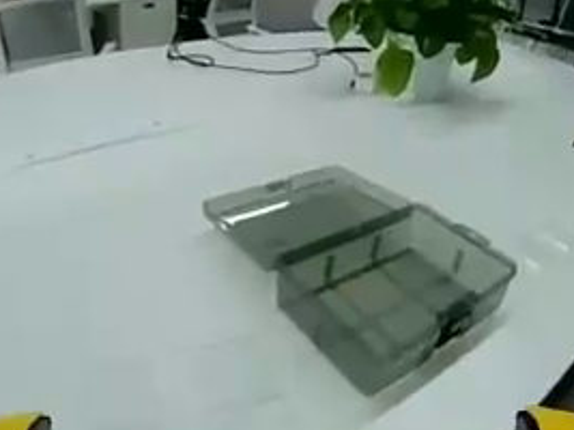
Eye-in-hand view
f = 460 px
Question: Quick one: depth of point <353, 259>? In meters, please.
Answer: 0.378 m

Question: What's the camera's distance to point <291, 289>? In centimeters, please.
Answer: 31.4 cm

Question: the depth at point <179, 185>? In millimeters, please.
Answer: 497 mm

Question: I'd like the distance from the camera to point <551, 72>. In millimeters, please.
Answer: 1350 mm

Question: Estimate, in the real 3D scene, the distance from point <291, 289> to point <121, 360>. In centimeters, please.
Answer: 13.0 cm

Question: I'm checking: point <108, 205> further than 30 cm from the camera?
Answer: yes

